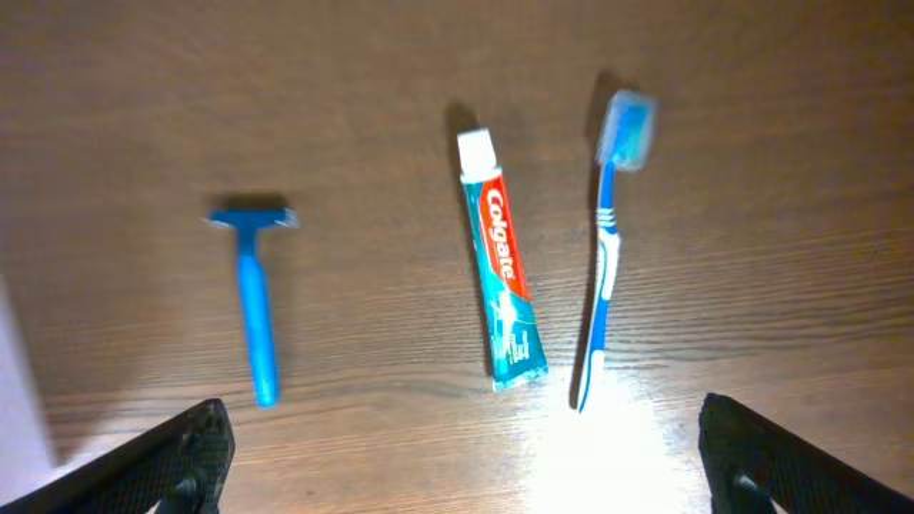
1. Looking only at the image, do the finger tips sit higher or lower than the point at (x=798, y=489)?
Higher
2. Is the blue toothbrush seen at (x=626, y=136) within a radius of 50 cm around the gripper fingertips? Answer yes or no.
Yes
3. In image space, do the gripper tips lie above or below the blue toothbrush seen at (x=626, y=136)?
Below
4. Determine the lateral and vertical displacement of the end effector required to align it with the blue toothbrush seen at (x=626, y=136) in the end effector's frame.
Right 8.9 cm and up 2.8 cm
